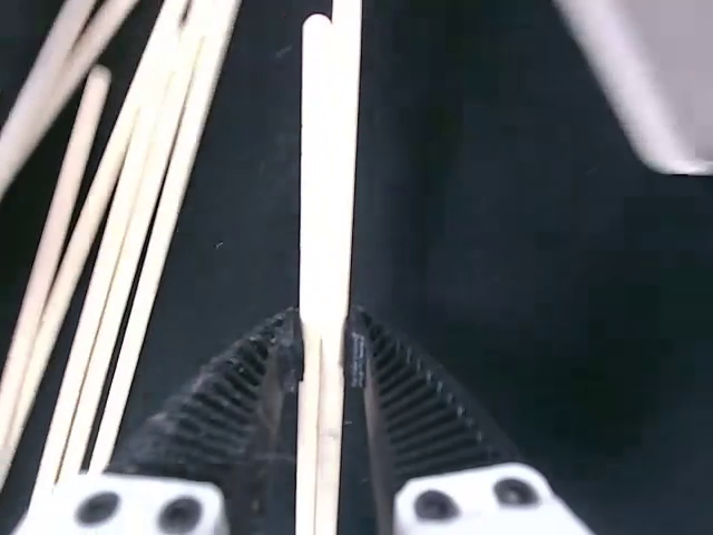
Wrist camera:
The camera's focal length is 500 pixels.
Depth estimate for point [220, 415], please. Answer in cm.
9.3 cm
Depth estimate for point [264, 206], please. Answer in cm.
16.1 cm
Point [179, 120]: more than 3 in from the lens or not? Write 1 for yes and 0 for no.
1
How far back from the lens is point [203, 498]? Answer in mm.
73 mm
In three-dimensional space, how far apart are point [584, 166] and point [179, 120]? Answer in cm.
13.0 cm
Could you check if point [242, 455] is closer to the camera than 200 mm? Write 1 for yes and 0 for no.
1
